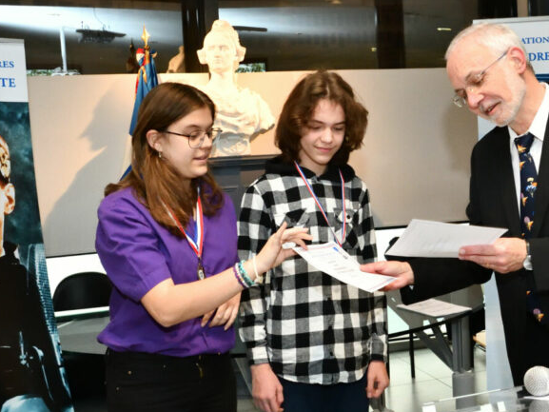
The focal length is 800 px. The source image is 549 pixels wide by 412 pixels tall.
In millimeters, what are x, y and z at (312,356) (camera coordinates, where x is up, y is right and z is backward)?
(-430, 110, -2297)

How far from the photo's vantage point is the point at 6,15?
5418 mm

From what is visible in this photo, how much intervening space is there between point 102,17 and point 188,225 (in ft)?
12.6

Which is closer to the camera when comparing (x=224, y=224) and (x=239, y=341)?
(x=224, y=224)

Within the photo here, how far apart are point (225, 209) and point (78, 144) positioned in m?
3.49

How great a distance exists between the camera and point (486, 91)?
2.11m

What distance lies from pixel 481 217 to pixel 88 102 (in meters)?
3.81

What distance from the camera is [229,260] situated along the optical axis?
223 cm

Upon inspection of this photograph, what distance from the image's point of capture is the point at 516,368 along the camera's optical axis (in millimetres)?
2167

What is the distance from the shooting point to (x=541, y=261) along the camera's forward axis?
1.92m

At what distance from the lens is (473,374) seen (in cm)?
389

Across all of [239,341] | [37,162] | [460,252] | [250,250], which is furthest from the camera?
[37,162]

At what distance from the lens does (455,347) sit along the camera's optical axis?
12.8 feet

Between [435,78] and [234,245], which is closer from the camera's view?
[234,245]

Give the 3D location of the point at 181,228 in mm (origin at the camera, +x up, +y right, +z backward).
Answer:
(-60, -243, -2131)

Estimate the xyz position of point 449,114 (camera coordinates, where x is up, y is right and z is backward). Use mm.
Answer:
(711, 1363, -6171)

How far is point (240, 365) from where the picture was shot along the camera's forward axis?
12.7 feet

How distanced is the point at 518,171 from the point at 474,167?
18cm

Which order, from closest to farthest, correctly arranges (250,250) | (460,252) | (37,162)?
(460,252) → (250,250) → (37,162)

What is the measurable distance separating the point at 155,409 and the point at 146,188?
567 millimetres

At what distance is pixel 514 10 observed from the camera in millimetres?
6256

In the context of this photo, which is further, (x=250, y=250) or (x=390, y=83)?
(x=390, y=83)

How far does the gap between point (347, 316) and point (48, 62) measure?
151 inches
